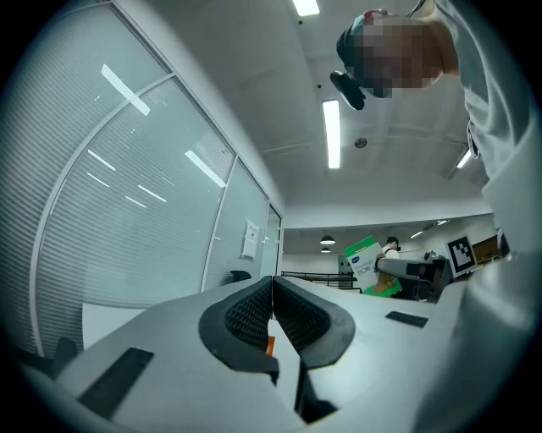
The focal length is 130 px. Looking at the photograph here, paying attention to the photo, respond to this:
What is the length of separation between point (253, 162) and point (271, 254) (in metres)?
1.980

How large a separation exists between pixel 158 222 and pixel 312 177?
3.928 meters

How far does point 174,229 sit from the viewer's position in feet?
2.771

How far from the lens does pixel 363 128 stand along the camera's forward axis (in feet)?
7.144

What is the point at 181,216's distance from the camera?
2.980ft

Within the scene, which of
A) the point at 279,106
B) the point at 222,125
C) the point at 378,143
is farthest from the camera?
the point at 378,143

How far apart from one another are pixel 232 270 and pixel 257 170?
1729 millimetres

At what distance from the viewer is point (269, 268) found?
264.0 centimetres

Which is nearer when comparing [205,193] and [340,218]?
[205,193]

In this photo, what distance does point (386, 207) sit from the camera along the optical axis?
293.9cm

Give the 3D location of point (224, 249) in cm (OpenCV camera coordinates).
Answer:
(-52.7, 37.9, 135.9)

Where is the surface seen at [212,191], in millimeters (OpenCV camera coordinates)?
(-619, -248, 1244)

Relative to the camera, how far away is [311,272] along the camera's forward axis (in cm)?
614.5

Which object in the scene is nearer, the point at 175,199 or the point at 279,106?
the point at 175,199

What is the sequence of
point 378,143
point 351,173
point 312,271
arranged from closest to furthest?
point 378,143, point 351,173, point 312,271

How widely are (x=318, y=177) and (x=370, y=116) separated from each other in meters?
2.197

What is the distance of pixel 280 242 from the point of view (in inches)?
132.86

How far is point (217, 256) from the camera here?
124.2 cm

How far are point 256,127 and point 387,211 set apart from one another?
158.12 inches

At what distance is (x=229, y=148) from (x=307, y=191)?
304.7 cm

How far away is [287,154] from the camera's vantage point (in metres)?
3.149

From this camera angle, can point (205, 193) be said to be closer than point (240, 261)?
Yes

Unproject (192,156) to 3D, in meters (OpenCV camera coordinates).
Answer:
(-0.731, -0.550, 1.010)
